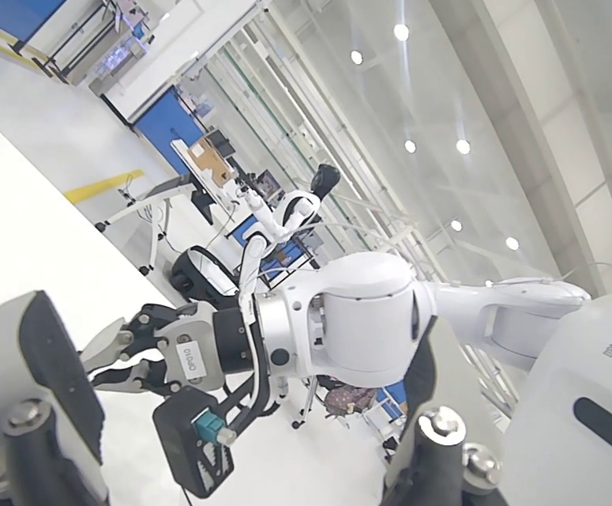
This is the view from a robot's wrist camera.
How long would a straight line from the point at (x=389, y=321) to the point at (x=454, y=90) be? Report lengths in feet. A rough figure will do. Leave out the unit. 17
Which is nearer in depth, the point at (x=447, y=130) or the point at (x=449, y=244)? point at (x=447, y=130)
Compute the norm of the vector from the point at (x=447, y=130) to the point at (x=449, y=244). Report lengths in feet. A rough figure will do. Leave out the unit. 6
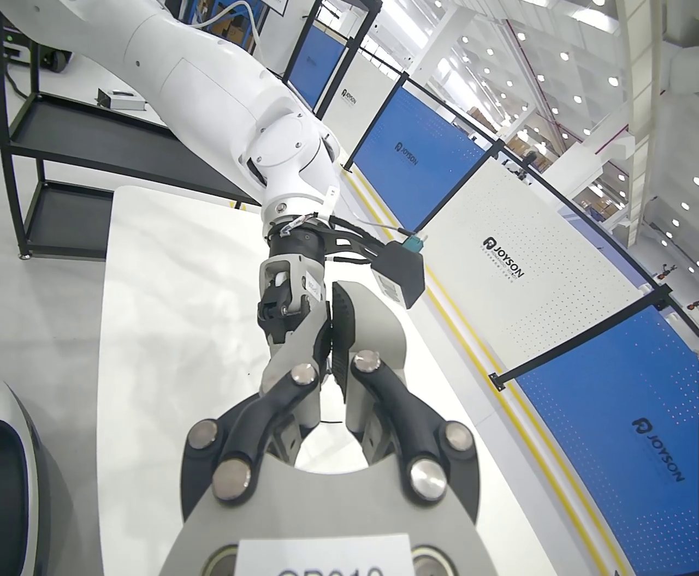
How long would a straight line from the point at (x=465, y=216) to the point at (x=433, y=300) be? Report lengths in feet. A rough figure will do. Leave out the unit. 2
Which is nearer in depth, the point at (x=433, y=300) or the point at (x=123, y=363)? point at (x=123, y=363)
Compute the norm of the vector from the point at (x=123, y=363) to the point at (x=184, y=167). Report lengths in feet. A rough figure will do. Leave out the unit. 2
